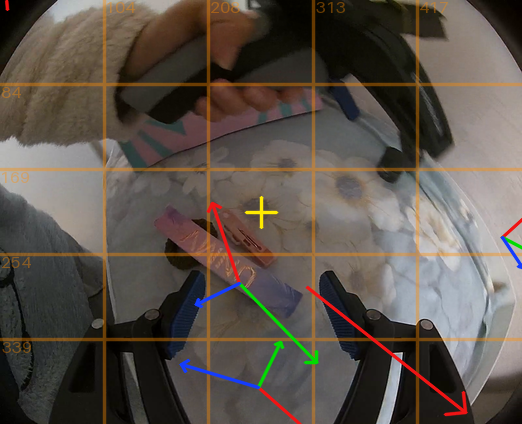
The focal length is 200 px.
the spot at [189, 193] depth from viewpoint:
19.3 centimetres
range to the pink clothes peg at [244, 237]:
15.9 centimetres
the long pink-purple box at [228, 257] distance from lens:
14.8 centimetres
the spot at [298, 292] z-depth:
13.6 centimetres
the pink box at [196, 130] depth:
22.1 centimetres
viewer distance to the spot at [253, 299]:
13.7 centimetres
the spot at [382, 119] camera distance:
22.7 centimetres
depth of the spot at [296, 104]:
25.8 centimetres
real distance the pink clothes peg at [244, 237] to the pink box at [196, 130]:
15.4 centimetres
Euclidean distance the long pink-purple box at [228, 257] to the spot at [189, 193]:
8.5 centimetres
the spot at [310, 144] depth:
23.2 centimetres
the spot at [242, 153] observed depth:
22.3 centimetres
